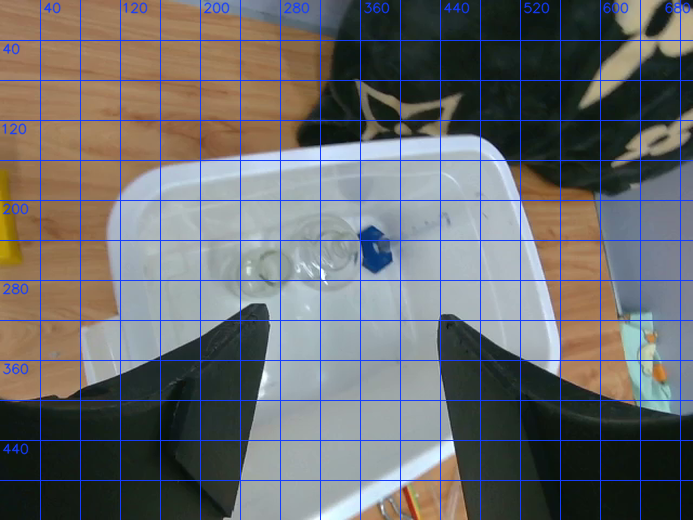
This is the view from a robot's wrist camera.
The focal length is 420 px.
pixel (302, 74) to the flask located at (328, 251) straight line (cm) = 24.0
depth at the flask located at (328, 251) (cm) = 40.8
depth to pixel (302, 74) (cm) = 50.5
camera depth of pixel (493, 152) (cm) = 37.7
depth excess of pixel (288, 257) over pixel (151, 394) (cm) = 29.9
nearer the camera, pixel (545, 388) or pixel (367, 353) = pixel (545, 388)
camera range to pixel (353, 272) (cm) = 43.2
